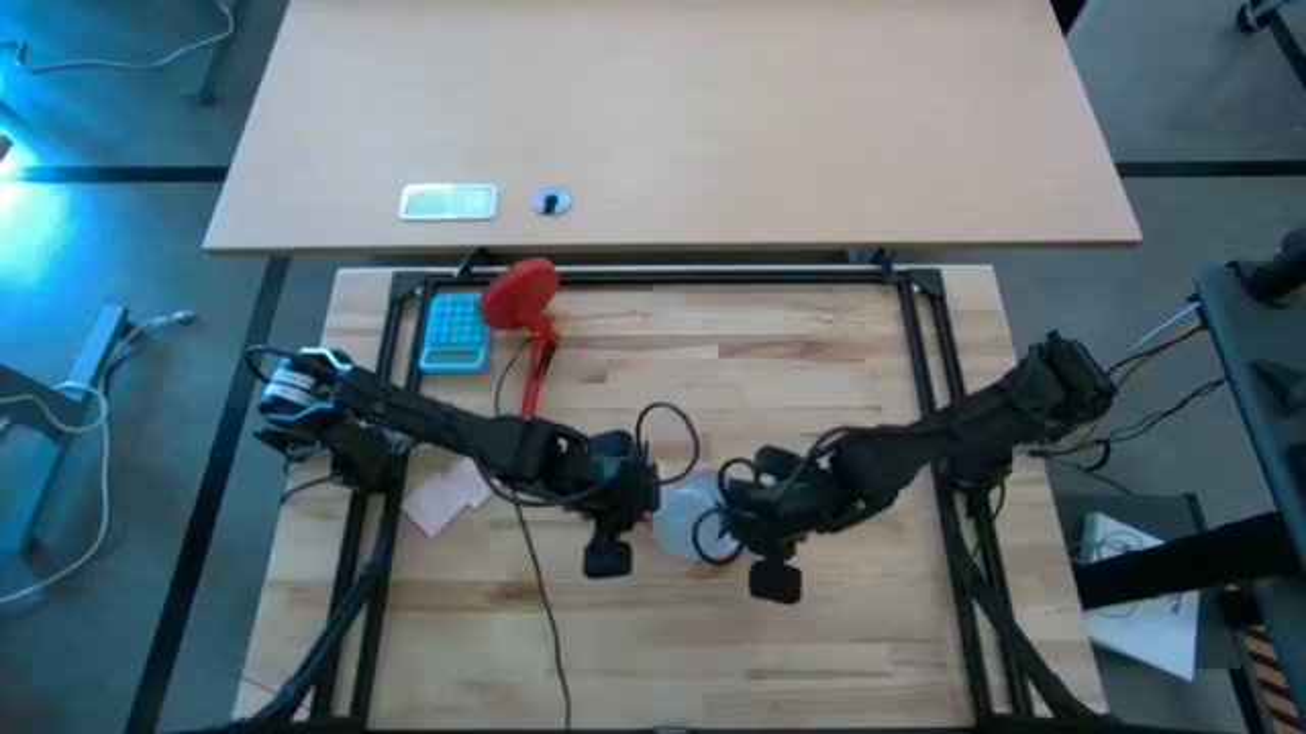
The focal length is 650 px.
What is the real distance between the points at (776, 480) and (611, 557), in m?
0.224
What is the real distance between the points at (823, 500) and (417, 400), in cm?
42.4
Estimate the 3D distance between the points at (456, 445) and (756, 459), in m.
0.368
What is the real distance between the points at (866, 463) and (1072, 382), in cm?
24.2
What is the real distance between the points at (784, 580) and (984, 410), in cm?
28.2
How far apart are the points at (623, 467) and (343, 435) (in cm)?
37.1
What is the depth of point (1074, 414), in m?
0.651
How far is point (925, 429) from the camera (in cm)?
63.9
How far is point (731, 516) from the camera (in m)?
0.728
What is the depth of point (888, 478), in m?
0.624
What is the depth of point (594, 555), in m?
0.787
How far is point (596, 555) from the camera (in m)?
0.785
